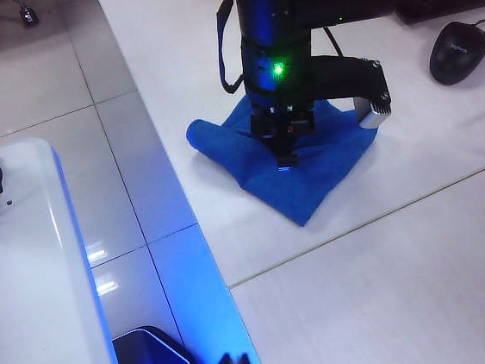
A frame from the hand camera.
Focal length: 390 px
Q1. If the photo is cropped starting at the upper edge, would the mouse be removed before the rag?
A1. yes

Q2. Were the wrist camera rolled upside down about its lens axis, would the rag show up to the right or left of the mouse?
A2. right

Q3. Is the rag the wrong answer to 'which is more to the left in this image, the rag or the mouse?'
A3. no

